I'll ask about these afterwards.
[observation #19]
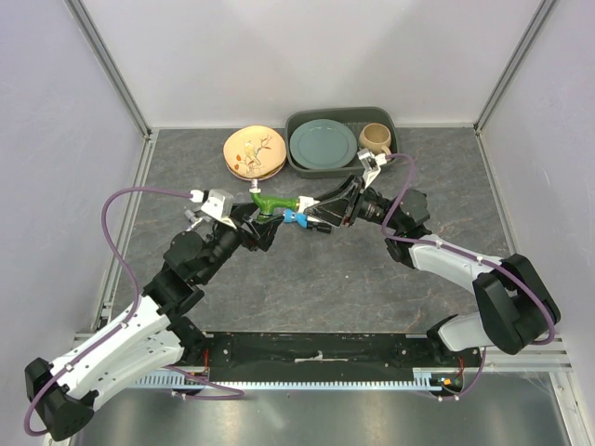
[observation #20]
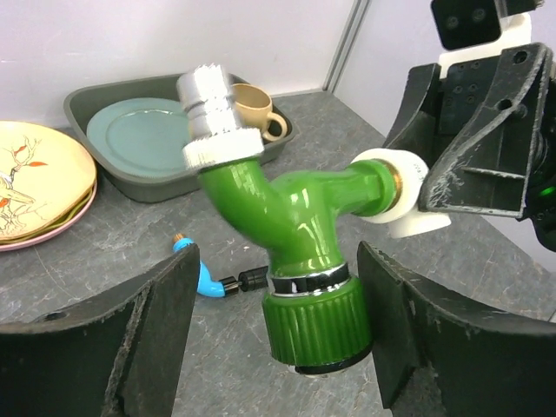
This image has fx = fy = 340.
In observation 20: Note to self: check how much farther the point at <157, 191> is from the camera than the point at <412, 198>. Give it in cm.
Around 31.6 cm
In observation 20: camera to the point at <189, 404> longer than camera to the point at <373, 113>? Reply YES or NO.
NO
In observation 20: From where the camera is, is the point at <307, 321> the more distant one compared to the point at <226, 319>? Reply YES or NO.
NO
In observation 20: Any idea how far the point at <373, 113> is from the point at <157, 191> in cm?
Around 62.8 cm
